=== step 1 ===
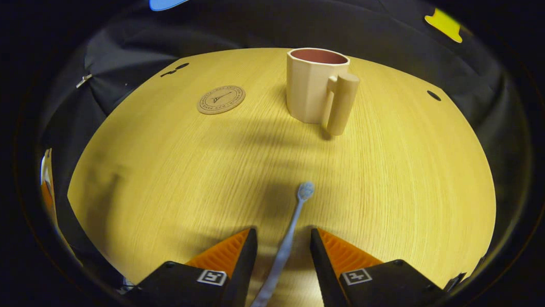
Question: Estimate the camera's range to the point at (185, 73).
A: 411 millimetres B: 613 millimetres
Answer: A: 411 millimetres

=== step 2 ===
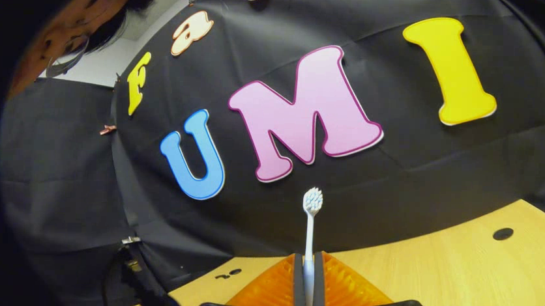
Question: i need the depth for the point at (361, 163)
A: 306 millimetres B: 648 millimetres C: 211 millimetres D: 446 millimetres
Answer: D: 446 millimetres

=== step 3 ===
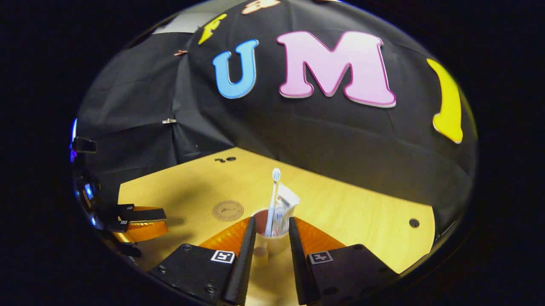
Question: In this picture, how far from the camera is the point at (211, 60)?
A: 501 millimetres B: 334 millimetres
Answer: A: 501 millimetres

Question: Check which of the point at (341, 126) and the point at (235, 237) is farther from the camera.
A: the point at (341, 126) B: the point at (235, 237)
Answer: A: the point at (341, 126)

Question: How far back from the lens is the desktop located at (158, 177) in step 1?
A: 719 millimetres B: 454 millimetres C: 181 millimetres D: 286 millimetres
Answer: C: 181 millimetres

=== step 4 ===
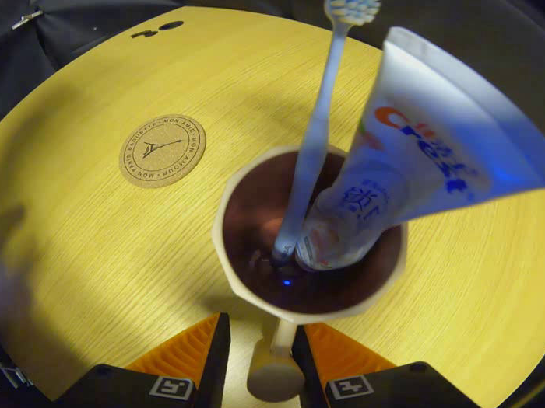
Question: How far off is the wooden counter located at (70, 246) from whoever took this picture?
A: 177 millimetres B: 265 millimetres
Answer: A: 177 millimetres

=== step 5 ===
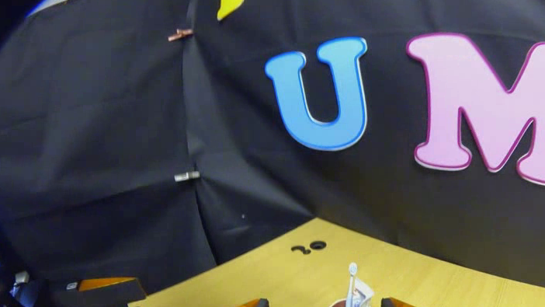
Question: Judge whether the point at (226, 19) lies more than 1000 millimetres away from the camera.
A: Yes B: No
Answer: B: No

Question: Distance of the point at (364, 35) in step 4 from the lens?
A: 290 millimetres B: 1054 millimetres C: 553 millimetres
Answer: A: 290 millimetres

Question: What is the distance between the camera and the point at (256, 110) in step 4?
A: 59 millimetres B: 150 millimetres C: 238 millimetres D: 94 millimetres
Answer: C: 238 millimetres

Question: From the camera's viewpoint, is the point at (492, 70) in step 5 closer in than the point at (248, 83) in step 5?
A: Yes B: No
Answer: A: Yes

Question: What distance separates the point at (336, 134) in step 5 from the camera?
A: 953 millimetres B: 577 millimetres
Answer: B: 577 millimetres

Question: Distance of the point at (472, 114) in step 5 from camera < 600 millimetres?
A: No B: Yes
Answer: B: Yes

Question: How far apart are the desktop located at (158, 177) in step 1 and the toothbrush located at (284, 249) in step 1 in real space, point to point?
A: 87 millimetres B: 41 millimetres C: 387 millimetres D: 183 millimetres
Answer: D: 183 millimetres

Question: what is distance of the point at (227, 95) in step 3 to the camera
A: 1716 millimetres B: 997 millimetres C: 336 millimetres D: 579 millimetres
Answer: D: 579 millimetres

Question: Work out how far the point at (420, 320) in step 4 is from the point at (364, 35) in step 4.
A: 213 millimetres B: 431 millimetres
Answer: B: 431 millimetres

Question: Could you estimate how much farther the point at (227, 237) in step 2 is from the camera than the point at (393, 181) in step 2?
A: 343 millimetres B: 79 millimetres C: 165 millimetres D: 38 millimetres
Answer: A: 343 millimetres

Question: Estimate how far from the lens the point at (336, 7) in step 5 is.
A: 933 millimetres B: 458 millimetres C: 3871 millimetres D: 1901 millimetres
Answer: B: 458 millimetres

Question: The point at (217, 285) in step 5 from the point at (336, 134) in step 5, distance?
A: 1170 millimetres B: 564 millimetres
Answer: B: 564 millimetres

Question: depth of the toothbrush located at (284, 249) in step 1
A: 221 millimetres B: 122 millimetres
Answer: B: 122 millimetres

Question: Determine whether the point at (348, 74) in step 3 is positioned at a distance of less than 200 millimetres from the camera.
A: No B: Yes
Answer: A: No

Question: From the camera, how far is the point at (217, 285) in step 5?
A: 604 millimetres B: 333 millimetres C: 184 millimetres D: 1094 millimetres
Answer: A: 604 millimetres

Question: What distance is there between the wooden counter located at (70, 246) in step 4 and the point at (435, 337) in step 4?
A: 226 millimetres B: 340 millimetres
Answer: B: 340 millimetres

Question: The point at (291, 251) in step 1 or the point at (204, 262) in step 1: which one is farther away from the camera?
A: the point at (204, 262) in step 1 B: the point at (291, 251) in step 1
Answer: B: the point at (291, 251) in step 1

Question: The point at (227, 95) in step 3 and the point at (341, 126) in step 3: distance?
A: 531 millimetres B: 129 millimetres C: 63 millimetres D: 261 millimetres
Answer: A: 531 millimetres

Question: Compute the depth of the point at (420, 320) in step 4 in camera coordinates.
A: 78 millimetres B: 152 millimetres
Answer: B: 152 millimetres

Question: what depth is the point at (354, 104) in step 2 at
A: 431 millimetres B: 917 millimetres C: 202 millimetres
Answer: A: 431 millimetres

